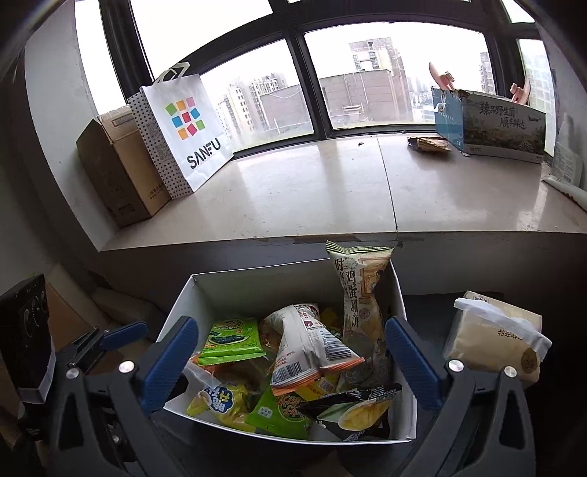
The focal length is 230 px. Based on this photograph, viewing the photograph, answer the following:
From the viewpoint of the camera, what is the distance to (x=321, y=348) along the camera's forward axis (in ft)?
0.588

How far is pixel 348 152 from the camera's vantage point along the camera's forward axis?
1.732ft

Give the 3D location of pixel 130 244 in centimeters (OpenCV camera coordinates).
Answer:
(-44.1, -2.7, 51.5)

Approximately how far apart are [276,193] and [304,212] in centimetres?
11.8

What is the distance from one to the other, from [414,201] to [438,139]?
376mm

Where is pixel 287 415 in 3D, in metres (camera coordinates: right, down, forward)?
(-0.002, 0.190, 0.217)

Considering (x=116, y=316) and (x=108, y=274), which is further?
(x=116, y=316)

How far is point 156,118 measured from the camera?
1.610ft

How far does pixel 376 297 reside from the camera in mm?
229

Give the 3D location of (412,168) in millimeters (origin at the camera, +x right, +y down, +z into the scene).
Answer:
(245, -169, 376)

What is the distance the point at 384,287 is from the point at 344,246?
84 millimetres

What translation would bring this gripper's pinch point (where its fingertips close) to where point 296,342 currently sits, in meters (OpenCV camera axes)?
(0.005, 0.040, 0.055)

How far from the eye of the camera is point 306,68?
1.793 ft

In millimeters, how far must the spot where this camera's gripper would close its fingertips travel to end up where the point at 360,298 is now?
112

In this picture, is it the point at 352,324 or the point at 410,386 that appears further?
the point at 352,324

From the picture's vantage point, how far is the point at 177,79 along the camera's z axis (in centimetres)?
52.2

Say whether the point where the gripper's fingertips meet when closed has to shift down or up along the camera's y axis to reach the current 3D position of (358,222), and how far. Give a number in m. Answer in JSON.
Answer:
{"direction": "up", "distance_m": 0.079}

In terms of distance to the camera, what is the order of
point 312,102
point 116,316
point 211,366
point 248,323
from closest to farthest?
point 211,366 < point 248,323 < point 312,102 < point 116,316

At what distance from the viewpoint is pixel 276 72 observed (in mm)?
601

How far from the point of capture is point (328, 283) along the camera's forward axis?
0.947ft

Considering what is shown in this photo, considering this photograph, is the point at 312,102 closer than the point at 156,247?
No

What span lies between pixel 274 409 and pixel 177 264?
0.363 meters

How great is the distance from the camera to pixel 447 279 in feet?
0.893

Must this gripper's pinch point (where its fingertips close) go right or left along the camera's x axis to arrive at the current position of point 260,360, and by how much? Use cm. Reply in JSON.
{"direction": "left", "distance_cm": 4.0}

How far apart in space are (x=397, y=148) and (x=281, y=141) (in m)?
0.453

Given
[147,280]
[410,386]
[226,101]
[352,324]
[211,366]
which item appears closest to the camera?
[410,386]

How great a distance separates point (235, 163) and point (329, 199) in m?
0.531
